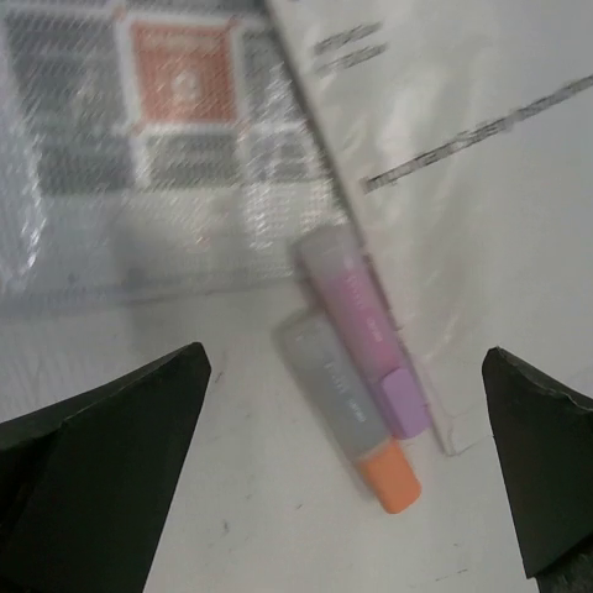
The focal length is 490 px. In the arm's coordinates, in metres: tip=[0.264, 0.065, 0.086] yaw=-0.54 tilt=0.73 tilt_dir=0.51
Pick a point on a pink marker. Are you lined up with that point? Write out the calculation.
Pink marker: at (329, 250)
Going straight down, the gripper lands at: (281, 298)
Offset right in the picture ≈ 0.020 m
Offset up in the picture ≈ 0.020 m
Picture right, in the arm's axes = (cos(yaw), sin(yaw)) = (cos(-0.54), sin(-0.54)) = (0.858, -0.514)
Picture up, in the arm's axes = (-sin(yaw), cos(yaw)) = (0.514, 0.858)
Move = offset right × picture right + offset up × picture up = 0.020 × (0.858, -0.514) + 0.020 × (0.514, 0.858) = (0.027, 0.007) m
New position = tip + move = (0.264, 0.065) + (0.027, 0.007) = (0.291, 0.072) m
Length of the move = √(0.027² + 0.007²) = 0.028 m
Lined up (within 0.02 m)? 0.028 ≥ 0.02, so no
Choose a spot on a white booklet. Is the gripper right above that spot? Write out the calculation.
White booklet: at (499, 135)
Going straight down, the gripper lands at: (281, 298)
Offset right in the picture ≈ 0.101 m
Offset up in the picture ≈ 0.071 m
Picture right, in the arm's axes = (cos(yaw), sin(yaw)) = (cos(-0.54), sin(-0.54)) = (0.858, -0.514)
Picture up, in the arm's axes = (-sin(yaw), cos(yaw)) = (0.514, 0.858)
Move = offset right × picture right + offset up × picture up = 0.101 × (0.858, -0.514) + 0.071 × (0.514, 0.858) = (0.123, 0.009) m
New position = tip + move = (0.264, 0.065) + (0.123, 0.009) = (0.387, 0.074) m
Length of the move = √(0.123² + 0.009²) = 0.123 m
Lined up (within 0.02 m)? 0.123 ≥ 0.02, so no
